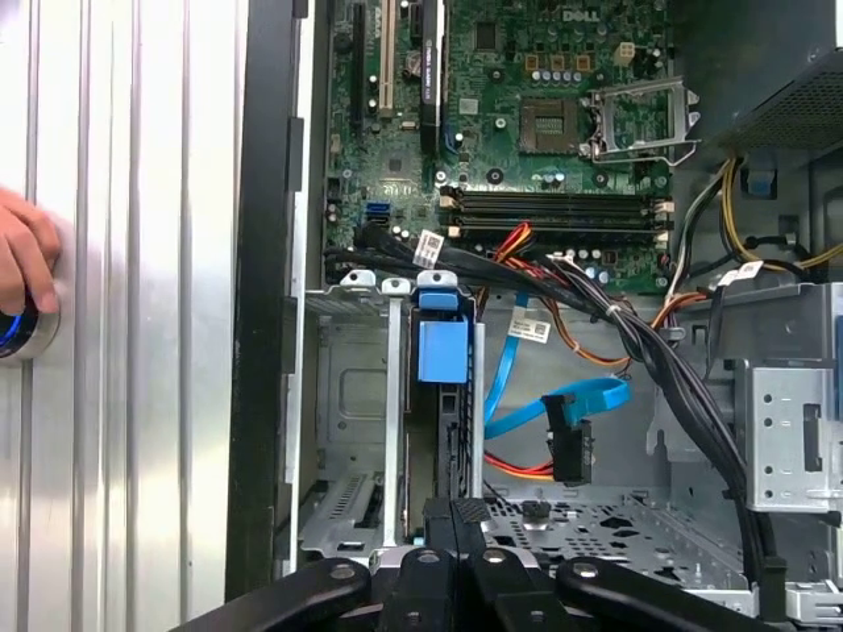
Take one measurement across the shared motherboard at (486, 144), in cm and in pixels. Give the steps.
Physical span ≈ 22.7 cm
Endpoints: (329, 142), (659, 147)
Span in pixels = √((659 − 329)² + (147 − 142)²) = 330 px
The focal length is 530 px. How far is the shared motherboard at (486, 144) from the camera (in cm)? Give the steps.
Depth = focal length × physical span ÷ span in pixels = 530 × 22.7 ÷ 330 = 36.5 cm
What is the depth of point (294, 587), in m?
0.10
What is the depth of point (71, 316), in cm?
38.8
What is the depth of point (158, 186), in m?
0.39
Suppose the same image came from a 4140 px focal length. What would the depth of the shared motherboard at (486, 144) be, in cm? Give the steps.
Depth = focal length × physical span ÷ span in pixels = 4140 × 22.7 ÷ 330 = 284.8 cm
